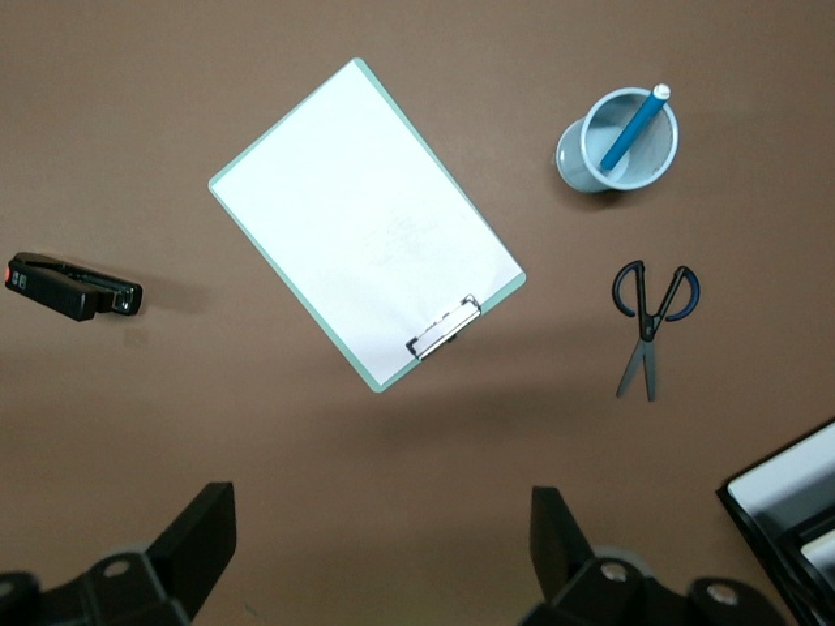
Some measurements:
Distance and direction, both horizontal and vertical, from the gripper's aim to the blue marker? Right: 8.6 inches / up: 8.3 inches.
Measure the sideways offset of the clipboard at <349, 205> from the jaws. Left: 2.6 inches.
wrist view, fingers at the clipboard at <349, 205>, up or down? Up.
